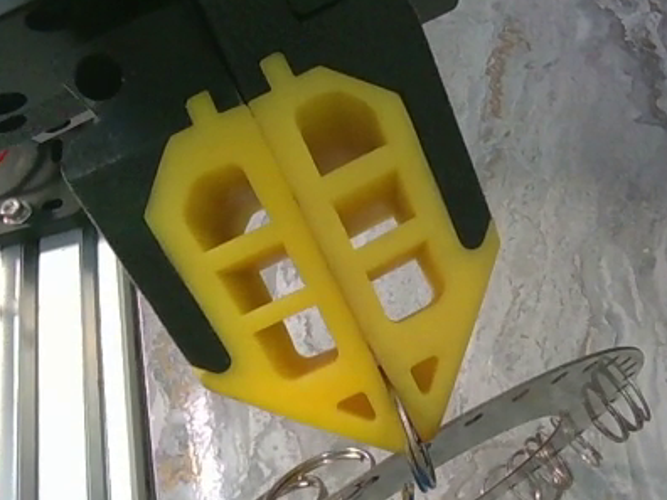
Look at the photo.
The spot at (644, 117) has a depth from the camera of 31 centimetres.
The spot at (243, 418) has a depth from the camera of 27 centimetres.
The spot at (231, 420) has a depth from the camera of 27 centimetres.
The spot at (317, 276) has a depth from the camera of 10 centimetres.
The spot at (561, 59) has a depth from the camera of 34 centimetres.
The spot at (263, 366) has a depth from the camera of 10 centimetres.
